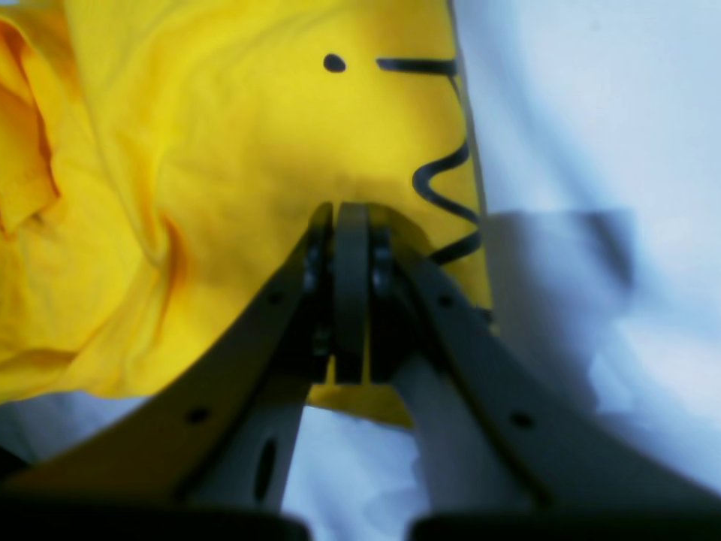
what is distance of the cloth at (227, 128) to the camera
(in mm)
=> 131 mm, roughly.
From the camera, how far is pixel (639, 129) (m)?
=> Pixel (639, 129) sits about 0.101 m away.
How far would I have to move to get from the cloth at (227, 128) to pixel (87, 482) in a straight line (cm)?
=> I get 11.0 cm.
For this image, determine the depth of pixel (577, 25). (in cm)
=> Roughly 10.1 cm from the viewpoint.
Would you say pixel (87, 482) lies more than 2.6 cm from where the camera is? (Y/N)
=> Y
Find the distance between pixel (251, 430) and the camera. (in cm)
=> I'd say 6.2 cm.
